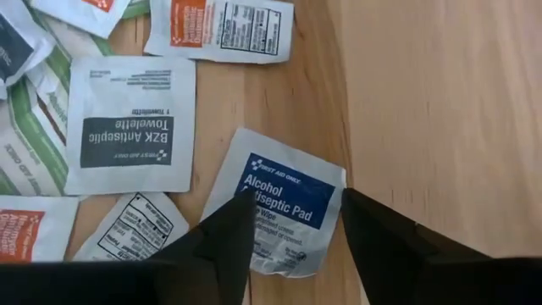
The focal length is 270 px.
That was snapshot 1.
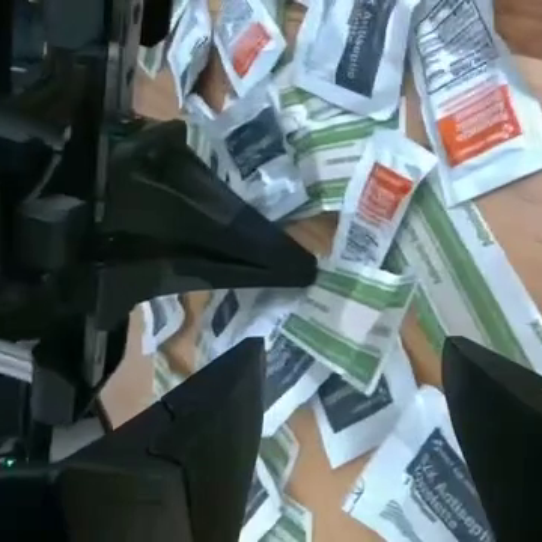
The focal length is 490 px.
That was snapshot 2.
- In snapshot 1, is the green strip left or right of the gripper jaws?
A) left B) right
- A
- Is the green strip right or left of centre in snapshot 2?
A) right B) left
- A
